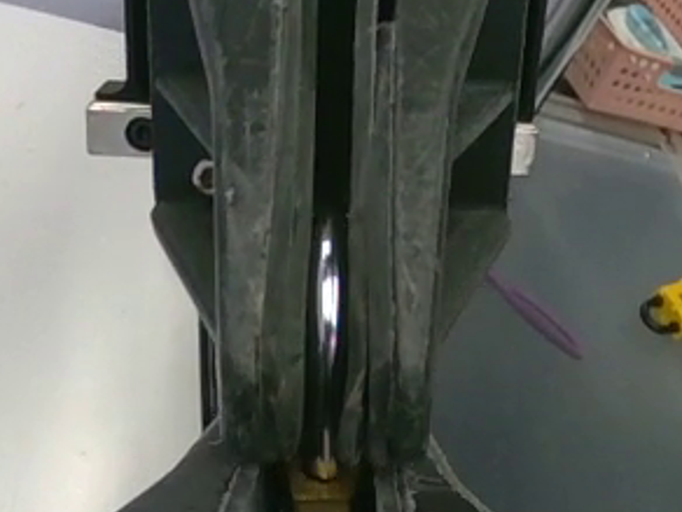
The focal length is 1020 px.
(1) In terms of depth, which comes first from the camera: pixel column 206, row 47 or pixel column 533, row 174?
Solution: The closer one is pixel column 206, row 47.
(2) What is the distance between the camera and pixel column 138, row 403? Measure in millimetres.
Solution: About 608 mm from the camera.
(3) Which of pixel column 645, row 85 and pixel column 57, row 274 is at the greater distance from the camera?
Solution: Pixel column 645, row 85 is further away.
